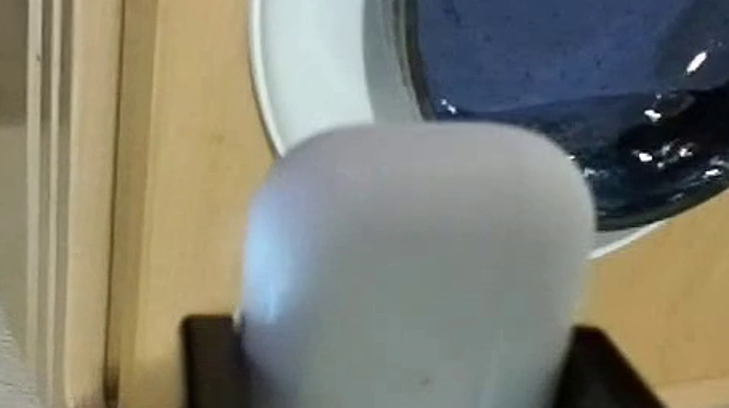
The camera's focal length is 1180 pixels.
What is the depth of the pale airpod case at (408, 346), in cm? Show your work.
Physical span ≈ 4.3 cm
Endpoints: (239, 321), (559, 369)
Span in pixels = √((559 - 239)² + (369 - 321)²) = 324 px
Depth = focal length × physical span / span in pixels = 1180 × 4.3 / 324 = 15.7 cm
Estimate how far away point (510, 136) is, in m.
0.153
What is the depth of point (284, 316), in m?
0.150
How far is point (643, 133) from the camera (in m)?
0.461
